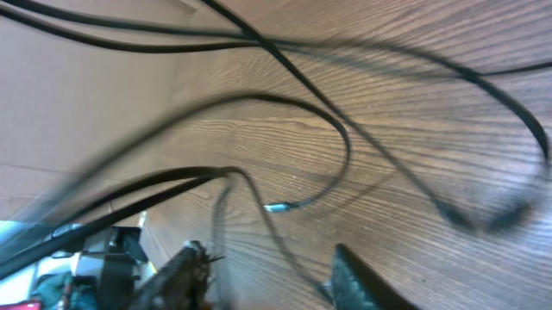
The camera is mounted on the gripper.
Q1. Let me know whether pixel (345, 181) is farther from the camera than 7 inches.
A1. Yes.

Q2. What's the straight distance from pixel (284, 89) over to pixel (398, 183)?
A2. Around 9.7 inches.

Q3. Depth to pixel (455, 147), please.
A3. Around 9.3 inches.

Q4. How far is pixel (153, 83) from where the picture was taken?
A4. Around 36.8 inches.

